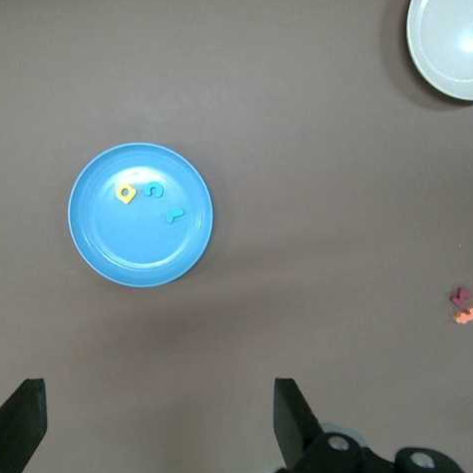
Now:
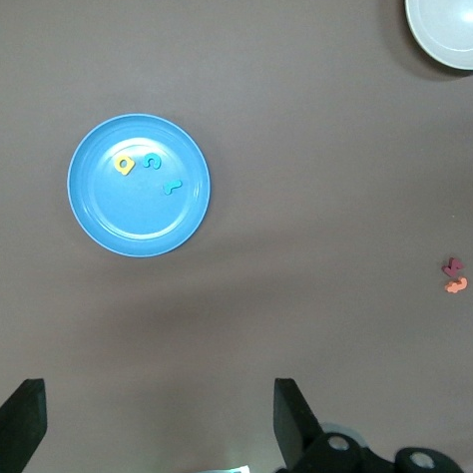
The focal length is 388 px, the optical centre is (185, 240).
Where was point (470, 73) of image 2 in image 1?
[472, 103]
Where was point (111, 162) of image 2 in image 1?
[112, 190]
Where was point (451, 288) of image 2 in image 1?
[460, 319]
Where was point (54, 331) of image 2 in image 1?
[52, 362]
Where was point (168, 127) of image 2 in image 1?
[170, 156]
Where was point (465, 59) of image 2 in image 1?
[466, 89]
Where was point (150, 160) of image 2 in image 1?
[152, 188]
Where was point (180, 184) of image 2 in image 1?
[182, 212]
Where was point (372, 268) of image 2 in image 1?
[379, 298]
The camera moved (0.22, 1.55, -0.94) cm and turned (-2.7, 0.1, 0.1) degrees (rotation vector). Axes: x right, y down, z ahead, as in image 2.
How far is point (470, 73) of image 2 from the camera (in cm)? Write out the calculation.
Same point in image 1: (472, 103)
Lens distortion: small
With the camera's turn undone = (472, 103) rotated by (2.7, -0.1, -0.1) degrees = (476, 82)
Parallax in y = 82 − 73 = 9 px, too small to triangulate
Depth by eye ≈ 52.6 cm
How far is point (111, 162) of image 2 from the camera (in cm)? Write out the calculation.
Same point in image 1: (112, 190)
Lens distortion: small
With the camera's turn undone = (112, 190) rotated by (2.7, -0.1, -0.1) degrees = (111, 171)
Parallax in y = 171 − 162 = 9 px, too small to triangulate
Depth by eye ≈ 54.3 cm
